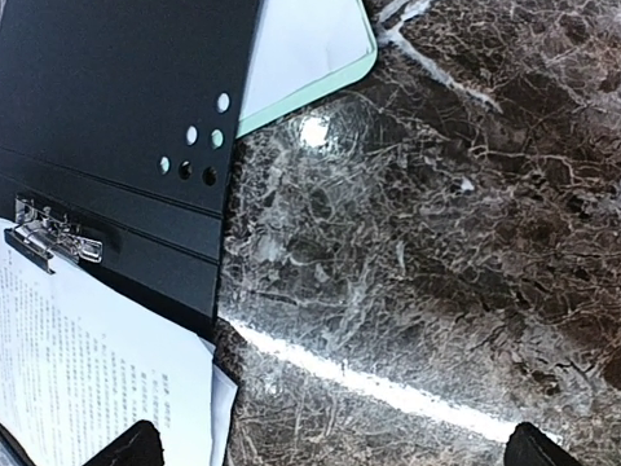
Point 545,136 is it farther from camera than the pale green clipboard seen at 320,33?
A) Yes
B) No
B
